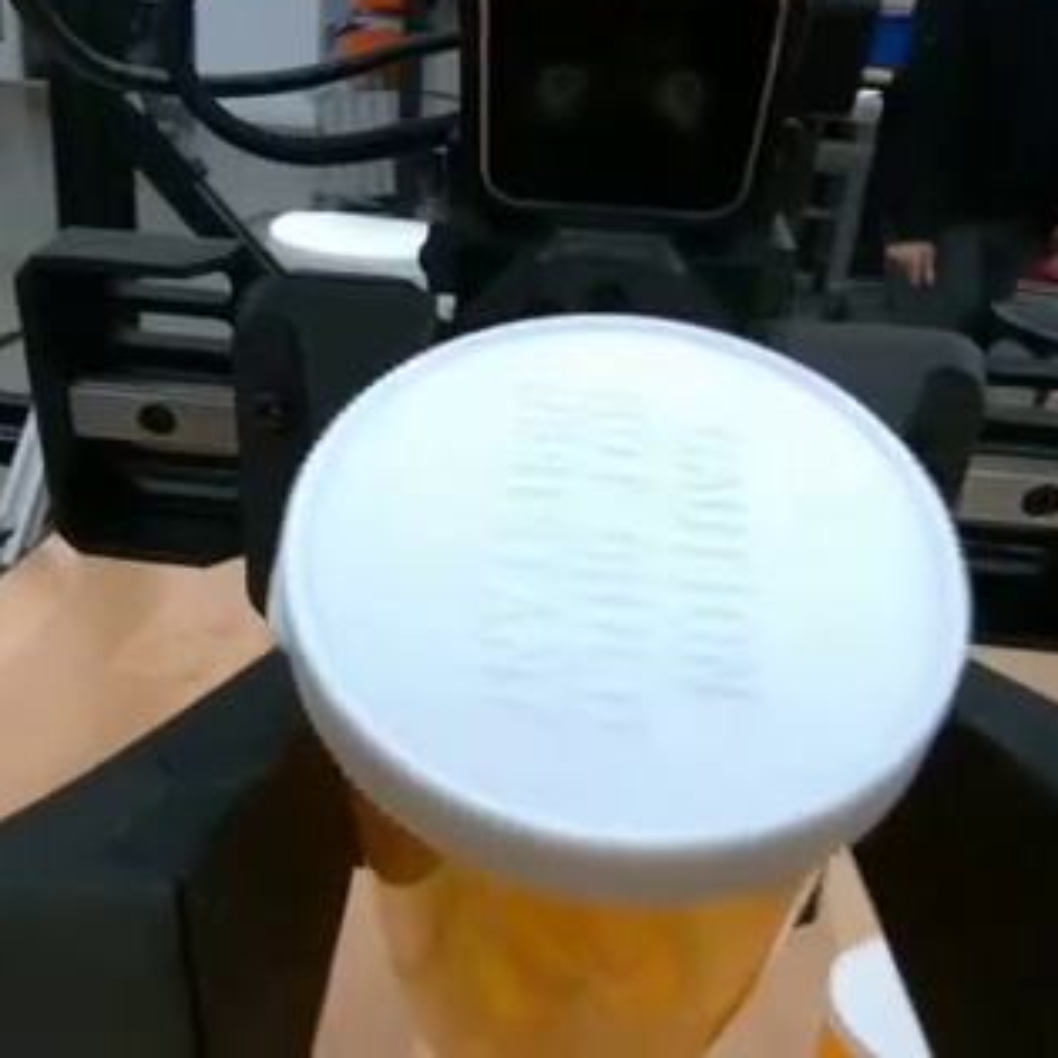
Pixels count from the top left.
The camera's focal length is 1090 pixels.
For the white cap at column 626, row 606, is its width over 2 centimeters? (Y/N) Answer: Y.
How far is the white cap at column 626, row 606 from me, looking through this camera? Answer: Roughly 7.1 centimeters.
